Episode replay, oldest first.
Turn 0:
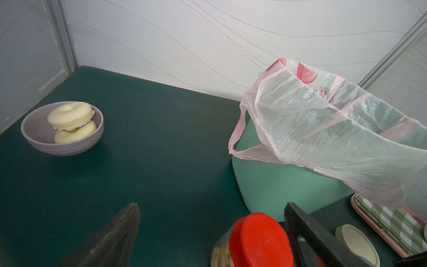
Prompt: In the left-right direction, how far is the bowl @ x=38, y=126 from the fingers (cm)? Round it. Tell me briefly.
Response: Close to 31 cm left.

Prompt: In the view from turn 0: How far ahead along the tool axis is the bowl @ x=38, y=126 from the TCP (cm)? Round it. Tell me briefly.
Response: Approx. 18 cm.

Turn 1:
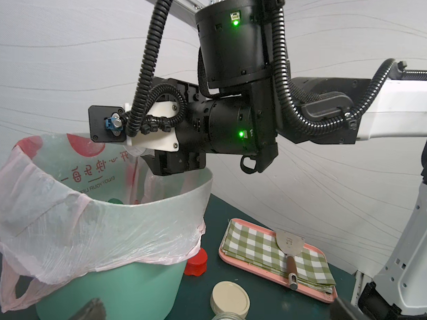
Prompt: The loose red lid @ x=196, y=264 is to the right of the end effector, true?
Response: Nope.

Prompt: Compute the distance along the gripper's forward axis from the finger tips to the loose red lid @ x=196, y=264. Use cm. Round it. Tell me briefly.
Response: 31 cm along the approach axis.

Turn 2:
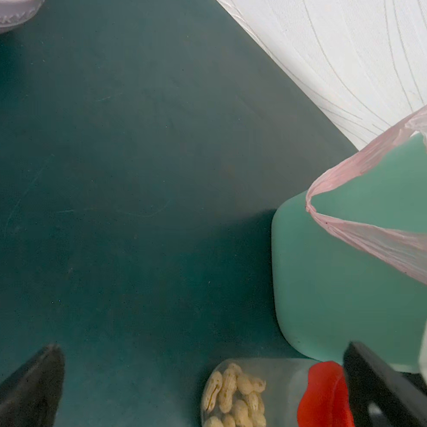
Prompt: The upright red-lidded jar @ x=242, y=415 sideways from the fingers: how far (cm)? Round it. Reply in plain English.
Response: 3 cm right to line up with the upright red-lidded jar @ x=242, y=415.

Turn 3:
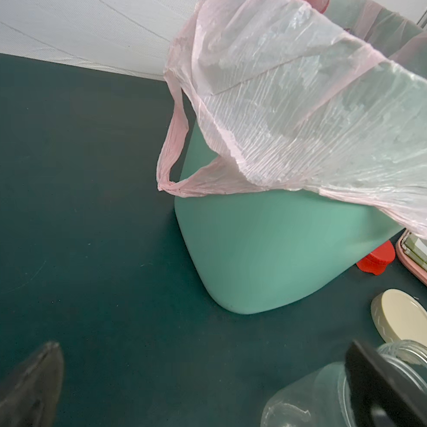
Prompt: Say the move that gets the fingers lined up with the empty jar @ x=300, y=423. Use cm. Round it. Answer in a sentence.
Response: 9 cm right and 20 cm down should do it.

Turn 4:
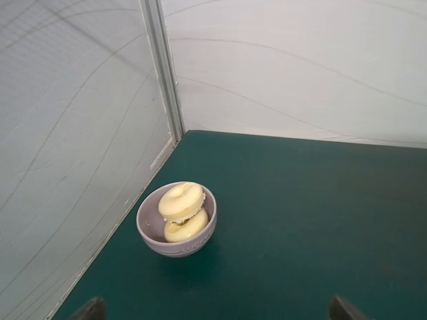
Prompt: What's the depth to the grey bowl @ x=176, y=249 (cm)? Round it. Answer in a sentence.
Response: It's roughly 29 cm from the lens.

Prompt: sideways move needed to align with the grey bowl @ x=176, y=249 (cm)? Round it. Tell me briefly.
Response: Just about 5 cm left.

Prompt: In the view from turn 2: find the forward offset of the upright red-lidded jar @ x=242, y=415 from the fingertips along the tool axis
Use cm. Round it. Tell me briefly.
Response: The upright red-lidded jar @ x=242, y=415: 7 cm.

